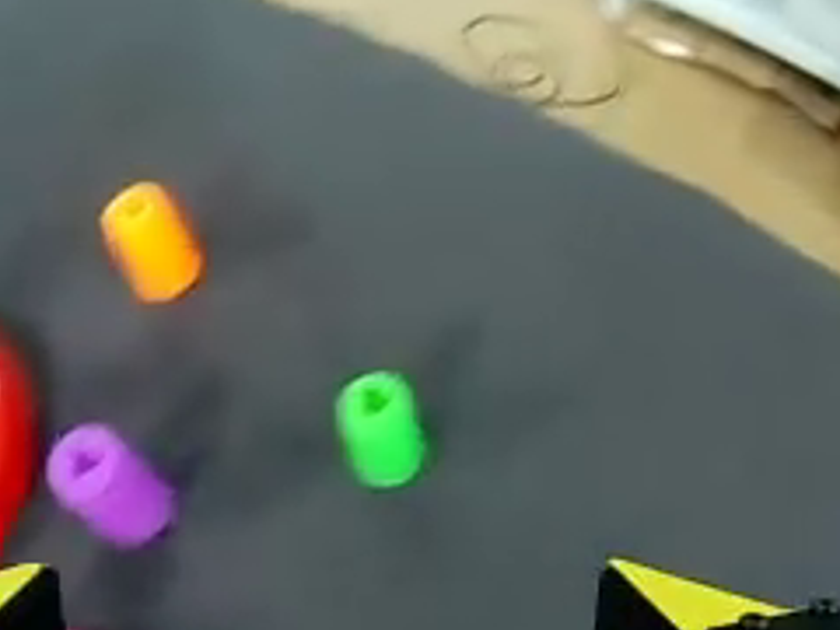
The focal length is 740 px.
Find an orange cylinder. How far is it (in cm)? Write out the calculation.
Location: (141, 225)
Opposite edges: (125, 190), (177, 293)
Size in pixels = √((177 - 125)² + (293 - 190)²) = 115 px
Actual size ≈ 5.7 cm
Depth = focal length × actual size / size in pixels = 740 × 5.7 / 115 = 36.7 cm
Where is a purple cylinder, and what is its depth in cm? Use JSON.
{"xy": [103, 481], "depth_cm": 26.0}
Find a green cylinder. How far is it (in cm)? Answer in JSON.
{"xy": [376, 411], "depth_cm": 27.2}
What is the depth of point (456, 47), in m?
1.53
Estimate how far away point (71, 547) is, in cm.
30.3
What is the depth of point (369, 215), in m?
0.38
